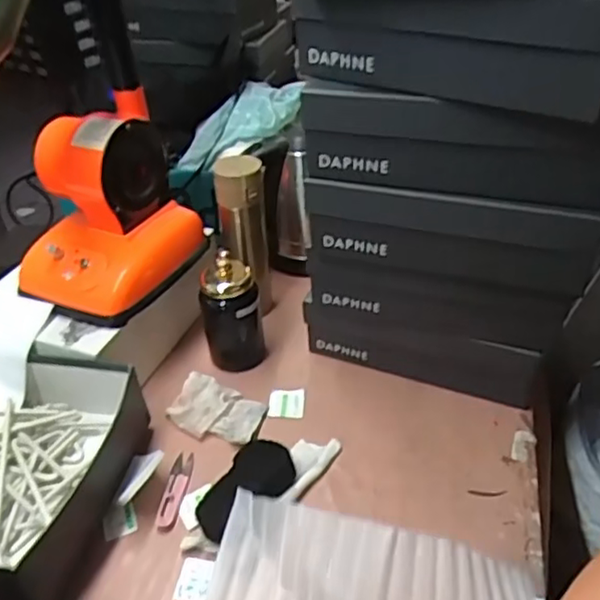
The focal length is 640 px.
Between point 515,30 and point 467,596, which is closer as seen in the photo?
point 467,596

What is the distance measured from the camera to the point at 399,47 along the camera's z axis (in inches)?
22.03

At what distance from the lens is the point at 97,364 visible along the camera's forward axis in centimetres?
72.9

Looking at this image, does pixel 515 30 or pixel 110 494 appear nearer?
pixel 515 30

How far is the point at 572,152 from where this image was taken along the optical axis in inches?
21.89

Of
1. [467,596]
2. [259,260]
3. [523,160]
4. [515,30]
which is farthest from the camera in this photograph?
[259,260]

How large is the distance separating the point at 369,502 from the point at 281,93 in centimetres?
71.1

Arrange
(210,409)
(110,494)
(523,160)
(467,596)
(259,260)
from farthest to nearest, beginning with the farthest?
1. (259,260)
2. (210,409)
3. (110,494)
4. (523,160)
5. (467,596)

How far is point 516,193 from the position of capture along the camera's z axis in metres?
0.604

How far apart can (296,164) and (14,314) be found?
1.432 feet

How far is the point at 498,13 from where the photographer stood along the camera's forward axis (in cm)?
49.1

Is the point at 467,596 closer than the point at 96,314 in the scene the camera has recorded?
Yes

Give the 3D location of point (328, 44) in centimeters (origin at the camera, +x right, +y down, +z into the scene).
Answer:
(2.8, -25.1, 62.7)

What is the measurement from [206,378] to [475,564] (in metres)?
0.441

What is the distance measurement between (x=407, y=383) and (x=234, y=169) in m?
0.353

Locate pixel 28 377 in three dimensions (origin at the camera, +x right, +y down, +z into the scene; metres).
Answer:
(-0.325, 0.092, 0.764)

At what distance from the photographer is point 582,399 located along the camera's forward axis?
3.141 feet

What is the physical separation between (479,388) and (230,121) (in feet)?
1.819

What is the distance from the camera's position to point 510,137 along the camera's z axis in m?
0.569

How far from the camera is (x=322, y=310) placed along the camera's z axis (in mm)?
804

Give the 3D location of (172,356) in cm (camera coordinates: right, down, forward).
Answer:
(-17.1, 7.5, 84.9)

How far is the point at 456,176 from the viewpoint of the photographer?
617 millimetres
